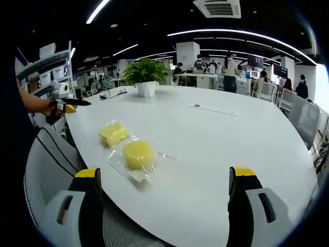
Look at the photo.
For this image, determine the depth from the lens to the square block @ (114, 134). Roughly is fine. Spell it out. thirty-four centimetres
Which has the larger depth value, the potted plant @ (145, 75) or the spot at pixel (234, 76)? the spot at pixel (234, 76)
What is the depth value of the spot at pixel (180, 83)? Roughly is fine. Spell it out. four hundred six centimetres
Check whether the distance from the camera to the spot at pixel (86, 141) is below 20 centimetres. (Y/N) N
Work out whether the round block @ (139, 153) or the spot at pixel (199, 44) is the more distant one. the spot at pixel (199, 44)
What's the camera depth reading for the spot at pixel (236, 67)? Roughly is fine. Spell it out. two hundred centimetres
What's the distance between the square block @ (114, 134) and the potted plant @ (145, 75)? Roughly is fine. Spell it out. fifty-eight centimetres
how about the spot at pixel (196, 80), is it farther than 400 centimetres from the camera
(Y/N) N
